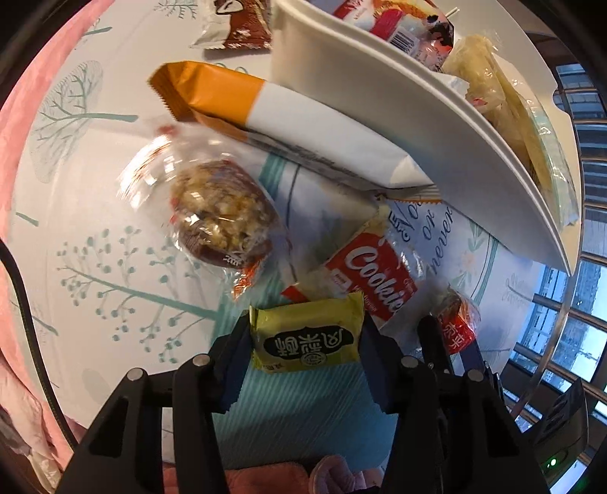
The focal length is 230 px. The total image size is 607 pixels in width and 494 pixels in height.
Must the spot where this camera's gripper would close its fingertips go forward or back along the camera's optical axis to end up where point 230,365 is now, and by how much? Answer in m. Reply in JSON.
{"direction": "back", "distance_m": 0.052}

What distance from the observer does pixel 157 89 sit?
60mm

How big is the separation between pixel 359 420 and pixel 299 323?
14.8 centimetres

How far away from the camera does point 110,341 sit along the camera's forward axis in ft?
0.373

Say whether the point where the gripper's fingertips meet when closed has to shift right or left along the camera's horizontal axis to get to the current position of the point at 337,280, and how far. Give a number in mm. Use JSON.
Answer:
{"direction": "right", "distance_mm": 19}

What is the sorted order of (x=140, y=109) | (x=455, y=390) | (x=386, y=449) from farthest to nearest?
1. (x=386, y=449)
2. (x=140, y=109)
3. (x=455, y=390)

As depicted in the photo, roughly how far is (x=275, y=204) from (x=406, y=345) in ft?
0.486

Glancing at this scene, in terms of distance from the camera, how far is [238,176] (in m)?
0.093

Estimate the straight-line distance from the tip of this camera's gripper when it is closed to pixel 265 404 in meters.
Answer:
0.081

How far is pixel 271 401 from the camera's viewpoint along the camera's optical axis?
0.149 meters

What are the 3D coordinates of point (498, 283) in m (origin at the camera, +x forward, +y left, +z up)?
(0.192, -0.220, -0.028)

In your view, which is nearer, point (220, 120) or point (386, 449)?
point (220, 120)

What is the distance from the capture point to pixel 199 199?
0.090 m

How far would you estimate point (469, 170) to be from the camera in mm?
79

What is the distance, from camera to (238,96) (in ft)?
0.227

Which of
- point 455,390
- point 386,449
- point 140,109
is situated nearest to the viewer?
point 455,390

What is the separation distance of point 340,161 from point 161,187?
9.6 centimetres

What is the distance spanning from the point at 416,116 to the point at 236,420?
0.700 ft

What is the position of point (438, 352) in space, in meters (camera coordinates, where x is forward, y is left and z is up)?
(0.131, -0.094, -0.064)

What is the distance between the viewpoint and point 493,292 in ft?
0.629

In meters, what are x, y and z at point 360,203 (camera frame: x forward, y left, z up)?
(0.136, -0.036, 0.033)

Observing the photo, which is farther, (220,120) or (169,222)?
(169,222)

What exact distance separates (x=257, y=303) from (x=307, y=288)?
31 mm

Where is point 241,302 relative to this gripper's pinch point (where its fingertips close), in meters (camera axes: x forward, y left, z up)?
(0.000, 0.035, 0.009)

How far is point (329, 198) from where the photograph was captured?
5.18 inches

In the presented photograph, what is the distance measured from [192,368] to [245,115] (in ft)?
0.310

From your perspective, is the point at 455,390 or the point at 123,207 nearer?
the point at 455,390
